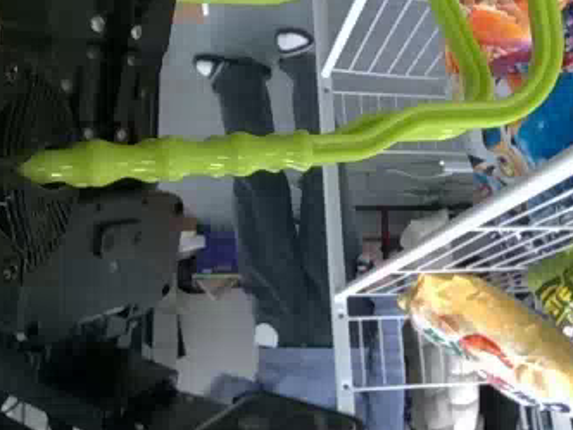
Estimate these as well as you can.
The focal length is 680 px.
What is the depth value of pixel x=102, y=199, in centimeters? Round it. Depth: 23 cm.
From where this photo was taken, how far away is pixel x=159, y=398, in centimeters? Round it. I'd estimate 24 cm.
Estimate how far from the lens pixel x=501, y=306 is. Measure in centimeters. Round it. Depth: 63 cm.
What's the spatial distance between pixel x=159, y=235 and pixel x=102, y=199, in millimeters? Roughly 35 mm in a straight line.
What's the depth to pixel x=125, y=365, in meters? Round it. 0.24 m.
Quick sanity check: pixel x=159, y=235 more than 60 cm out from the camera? nope
